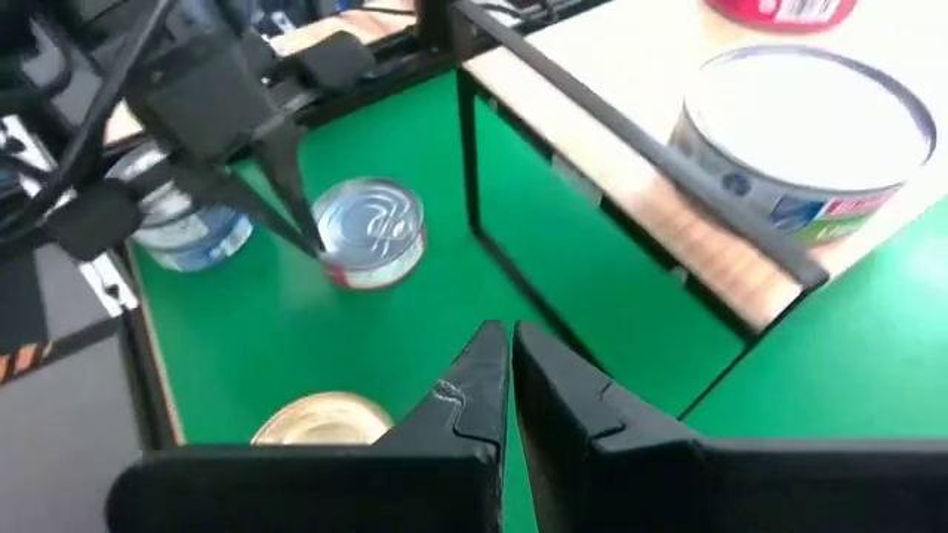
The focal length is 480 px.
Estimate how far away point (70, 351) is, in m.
0.341
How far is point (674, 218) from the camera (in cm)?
19.4
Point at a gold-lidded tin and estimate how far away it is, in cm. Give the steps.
Location: (322, 422)
Edges: (269, 418), (389, 416)
Size in pixels = sqrt((389 - 269)**2 + (418 - 416)**2) = 120 px
Real size ~ 6.4 cm
Depth = focal length * real size / size in pixels = 480 * 6.4 / 120 = 25.6 cm
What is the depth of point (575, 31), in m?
0.275
